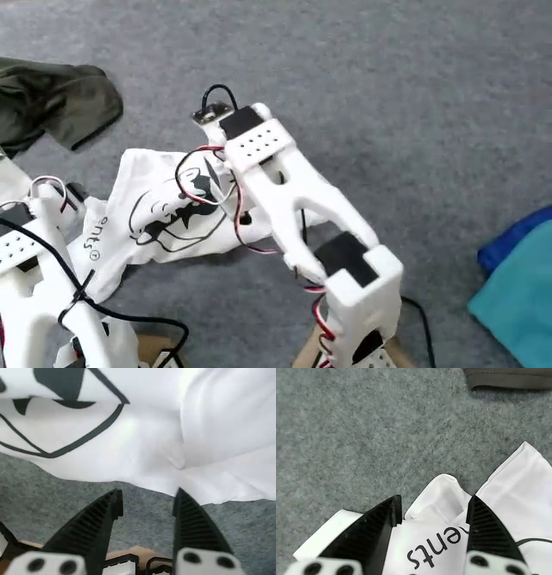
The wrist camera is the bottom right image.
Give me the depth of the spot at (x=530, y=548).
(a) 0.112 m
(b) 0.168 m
(b) 0.168 m
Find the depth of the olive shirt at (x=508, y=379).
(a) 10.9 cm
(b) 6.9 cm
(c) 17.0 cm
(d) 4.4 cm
(c) 17.0 cm
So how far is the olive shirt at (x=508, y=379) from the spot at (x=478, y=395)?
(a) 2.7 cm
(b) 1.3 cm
(a) 2.7 cm
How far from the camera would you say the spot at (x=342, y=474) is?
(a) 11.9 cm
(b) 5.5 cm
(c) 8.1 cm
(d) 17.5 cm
(d) 17.5 cm
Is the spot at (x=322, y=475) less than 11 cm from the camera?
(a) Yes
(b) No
(b) No
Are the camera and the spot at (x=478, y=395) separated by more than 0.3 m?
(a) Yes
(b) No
(b) No
